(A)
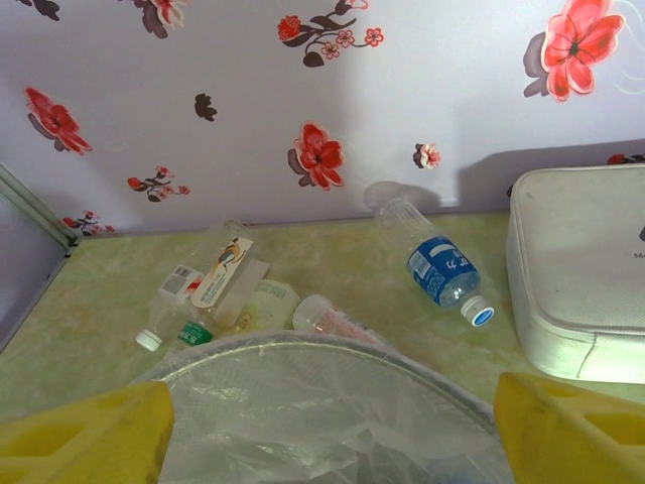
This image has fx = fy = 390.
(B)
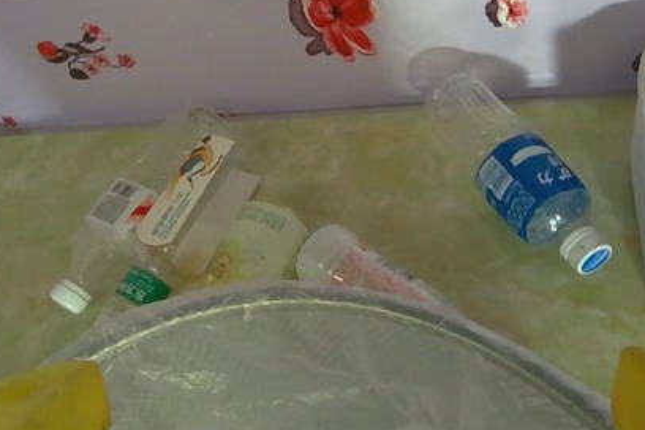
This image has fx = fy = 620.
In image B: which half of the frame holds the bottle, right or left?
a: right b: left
a
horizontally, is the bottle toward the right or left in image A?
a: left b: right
b
